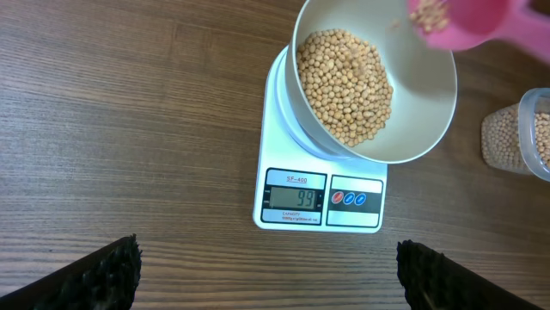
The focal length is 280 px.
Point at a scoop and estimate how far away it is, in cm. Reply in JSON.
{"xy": [485, 20], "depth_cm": 18.3}
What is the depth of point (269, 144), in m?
0.28
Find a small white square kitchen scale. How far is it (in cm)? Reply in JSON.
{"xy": [320, 188], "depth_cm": 29.6}
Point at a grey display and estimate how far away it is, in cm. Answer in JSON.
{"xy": [296, 198], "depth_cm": 28.9}
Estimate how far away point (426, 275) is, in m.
0.08
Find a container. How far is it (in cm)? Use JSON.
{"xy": [516, 126], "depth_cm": 34.4}
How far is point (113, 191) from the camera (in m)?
0.25
